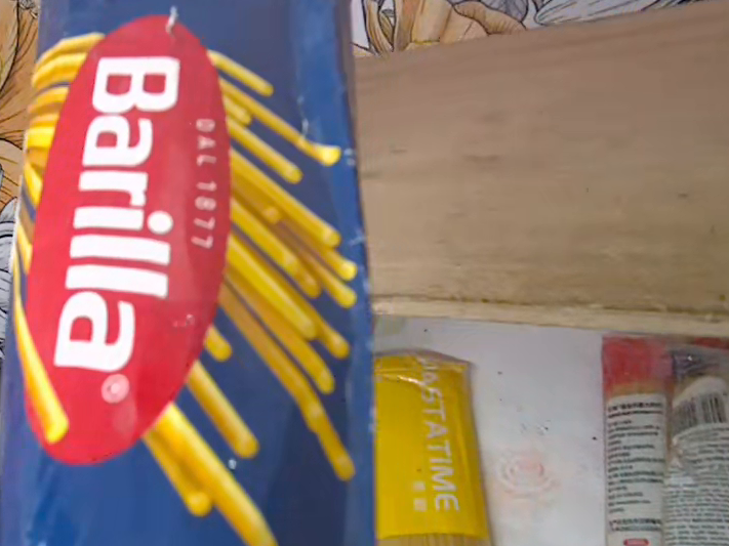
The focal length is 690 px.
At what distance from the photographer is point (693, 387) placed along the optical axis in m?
0.497

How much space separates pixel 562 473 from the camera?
534mm

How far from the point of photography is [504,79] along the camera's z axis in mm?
464

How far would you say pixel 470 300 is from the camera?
37.1 centimetres

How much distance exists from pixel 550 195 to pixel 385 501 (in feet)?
0.762

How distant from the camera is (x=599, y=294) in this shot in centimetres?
35.6

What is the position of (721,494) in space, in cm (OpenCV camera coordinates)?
(18.4, 11.6, 44.8)

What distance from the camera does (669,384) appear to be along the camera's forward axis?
527 millimetres

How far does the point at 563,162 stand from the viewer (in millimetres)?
411

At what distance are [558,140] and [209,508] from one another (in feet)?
1.263

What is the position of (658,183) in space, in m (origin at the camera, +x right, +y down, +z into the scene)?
(0.128, -0.037, 0.387)

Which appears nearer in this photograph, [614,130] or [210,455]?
[210,455]

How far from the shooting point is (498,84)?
1.522 feet

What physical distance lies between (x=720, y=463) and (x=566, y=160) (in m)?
0.187

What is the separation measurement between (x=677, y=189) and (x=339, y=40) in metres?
0.311

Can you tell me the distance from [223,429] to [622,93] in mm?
403

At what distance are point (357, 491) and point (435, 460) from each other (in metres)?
0.469

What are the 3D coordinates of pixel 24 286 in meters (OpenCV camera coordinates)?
(-0.039, 0.001, 0.073)

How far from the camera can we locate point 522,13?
0.706 meters
